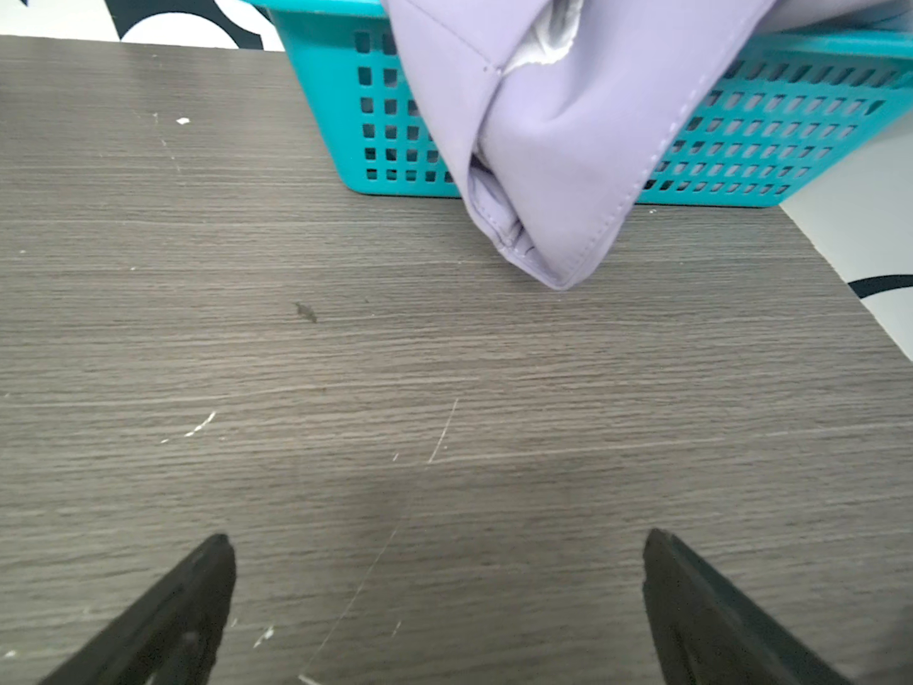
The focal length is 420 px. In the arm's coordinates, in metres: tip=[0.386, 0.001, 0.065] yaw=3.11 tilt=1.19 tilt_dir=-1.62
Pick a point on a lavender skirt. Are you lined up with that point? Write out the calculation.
Lavender skirt: at (552, 126)
Spot straight below the gripper: (442, 598)
Gap right in the image: about 0.029 m
Gap up in the image: about 0.103 m
Image right, in the arm's axes = (cos(yaw), sin(yaw)) = (cos(3.11), sin(3.11)) = (-1.000, 0.032)
Image up, in the arm's axes = (-sin(yaw), cos(yaw)) = (-0.032, -1.000)
Move = gap right * image right + gap up * image up = 0.029 * (-1.000, 0.032) + 0.103 * (-0.032, -1.000) = (-0.032, -0.102) m
Goal = tip + move = (0.386, 0.001) + (-0.032, -0.102) = (0.354, -0.101) m
Distance to move = sqrt((-0.032)^2 + (-0.102)^2) = 0.107 m
Lined up (within 0.02 m)? 0.107 >= 0.02, so no
